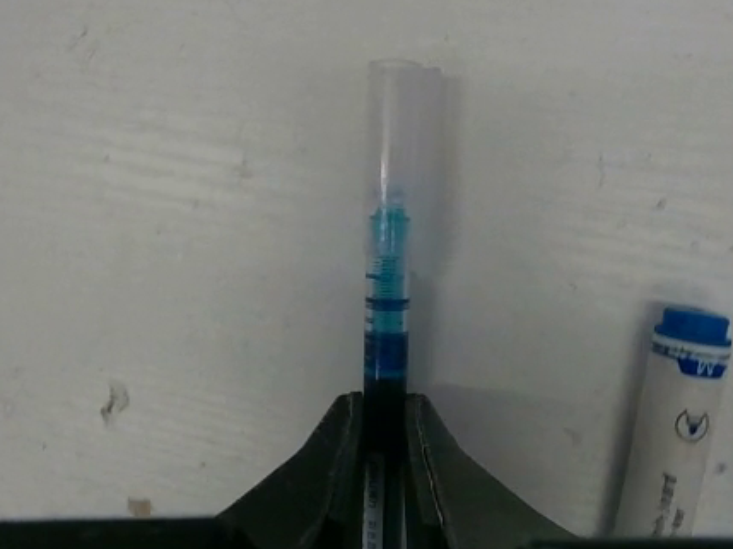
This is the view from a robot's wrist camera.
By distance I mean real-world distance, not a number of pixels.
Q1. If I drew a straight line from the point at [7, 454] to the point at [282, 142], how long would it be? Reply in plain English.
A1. A straight line from the point at [7, 454] to the point at [282, 142] would be 10.6 centimetres long.

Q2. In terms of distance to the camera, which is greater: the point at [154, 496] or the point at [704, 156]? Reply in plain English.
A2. Comparing the point at [154, 496] with the point at [704, 156], the object at greater depth is the point at [154, 496].

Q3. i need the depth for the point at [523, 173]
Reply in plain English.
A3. The point at [523, 173] appears at a camera distance of 14.4 centimetres.

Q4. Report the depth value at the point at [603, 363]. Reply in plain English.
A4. The distance between the lens and the point at [603, 363] is 14.5 centimetres.

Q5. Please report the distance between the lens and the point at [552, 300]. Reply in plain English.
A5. The range from the camera to the point at [552, 300] is 14.6 centimetres.

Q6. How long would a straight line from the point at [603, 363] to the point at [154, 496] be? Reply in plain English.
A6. The vector from the point at [603, 363] to the point at [154, 496] has a length of 11.2 centimetres.

